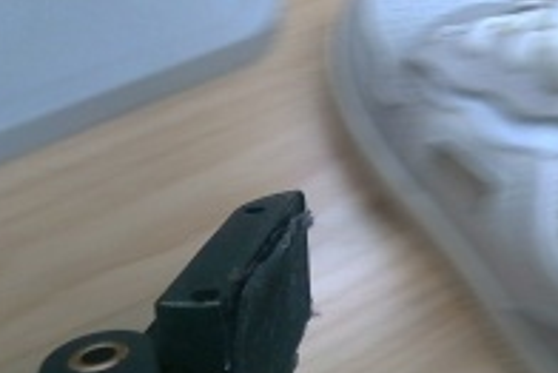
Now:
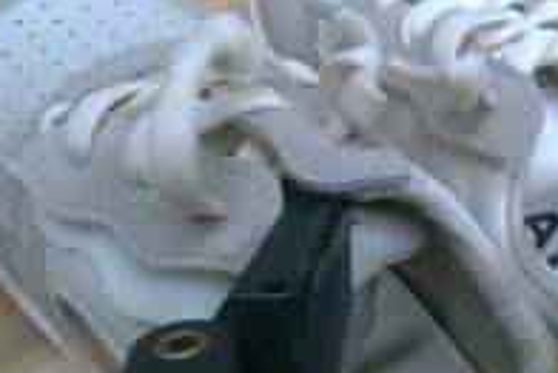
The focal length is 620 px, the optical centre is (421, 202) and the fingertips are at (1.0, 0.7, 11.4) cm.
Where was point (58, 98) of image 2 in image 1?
[439, 24]
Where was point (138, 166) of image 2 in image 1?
[518, 60]
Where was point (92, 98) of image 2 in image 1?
[473, 22]
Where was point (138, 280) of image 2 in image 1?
[515, 125]
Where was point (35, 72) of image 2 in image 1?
[414, 12]
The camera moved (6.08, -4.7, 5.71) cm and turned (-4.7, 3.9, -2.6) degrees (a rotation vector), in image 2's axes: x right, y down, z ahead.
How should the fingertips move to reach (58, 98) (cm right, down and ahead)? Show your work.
In image 1: (439, 24)
Lens distortion: small
Without the rotation = (439, 24) rotated by (4.7, -3.9, 2.6) degrees = (406, -32)
Shift in x = 406 - 58 = 348 px
Pixels from centre = 406 - 421 = -15 px
Depth = (focal length * move right - pixels from centre * move ahead) / shift = (620 * 6.08 - (-15) * 5.71) / 348 = (3769.6 - (-85.65)) / 348 = 3855.25 / 348 = 11.1 cm
Right of the camera = (x - centre x) * depth / focal length = (58 - 421) * 11.1 / 620 = -6.5 cm
Down from the camera = (y - centre y) * depth / focal length = (98 - 202) * 11.1 / 620 = -1.9 cm
From the fingertips = (right, down, depth) - fingertips = (-6.5, -1.9, 11.1) - (1.0, 0.7, 11.4) = (-7.5, -2.6, -0.3) cm
Between the fingers? no
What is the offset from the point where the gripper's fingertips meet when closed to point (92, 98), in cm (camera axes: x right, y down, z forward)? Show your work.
In image 1: (473, 22)
Lens distortion: small
Without the rotation = (473, 22) rotated by (4.7, -3.9, 2.6) degrees = (441, -32)
Shift in x = 441 - 92 = 349 px
Pixels from centre = 441 - 421 = 20 px
Depth = (focal length * move right - pixels from centre * move ahead) / shift = (620 * 6.08 - 20 * 5.71) / 349 = (3769.6 - 114.2) / 349 = 3655.4 / 349 = 10.5 cm
Right of the camera = (x - centre x) * depth / focal length = (92 - 421) * 10.5 / 620 = -5.6 cm
Down from the camera = (y - centre y) * depth / focal length = (98 - 202) * 10.5 / 620 = -1.8 cm
From the fingertips = (right, down, depth) - fingertips = (-5.6, -1.8, 10.5) - (1.0, 0.7, 11.4) = (-6.6, -2.5, -0.9) cm
Between the fingers? no
